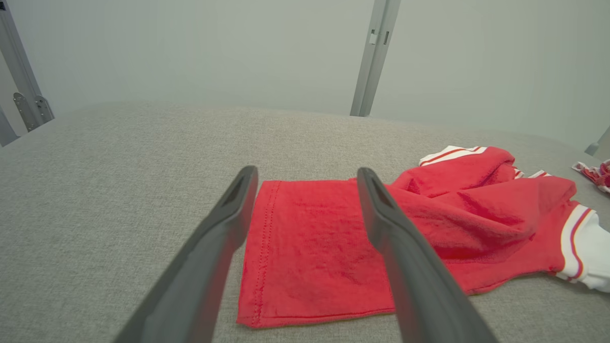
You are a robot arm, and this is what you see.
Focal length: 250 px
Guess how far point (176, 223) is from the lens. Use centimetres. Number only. 22.1
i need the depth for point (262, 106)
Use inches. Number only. 30.5
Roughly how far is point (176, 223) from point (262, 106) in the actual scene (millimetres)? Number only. 608
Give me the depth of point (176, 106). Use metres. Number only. 0.430
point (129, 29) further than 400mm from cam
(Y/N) Y
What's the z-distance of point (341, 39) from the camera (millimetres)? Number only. 683
